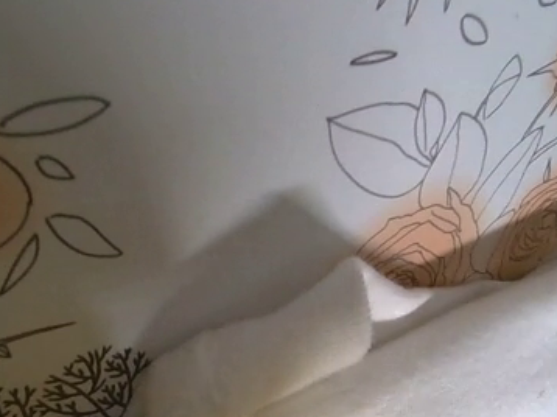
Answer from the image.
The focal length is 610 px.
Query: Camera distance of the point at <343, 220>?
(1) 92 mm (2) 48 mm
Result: 1
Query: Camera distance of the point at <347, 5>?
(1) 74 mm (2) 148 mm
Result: 1
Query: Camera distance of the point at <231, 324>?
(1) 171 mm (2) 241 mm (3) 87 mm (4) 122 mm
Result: 3
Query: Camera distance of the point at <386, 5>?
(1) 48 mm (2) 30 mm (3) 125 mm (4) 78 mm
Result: 4
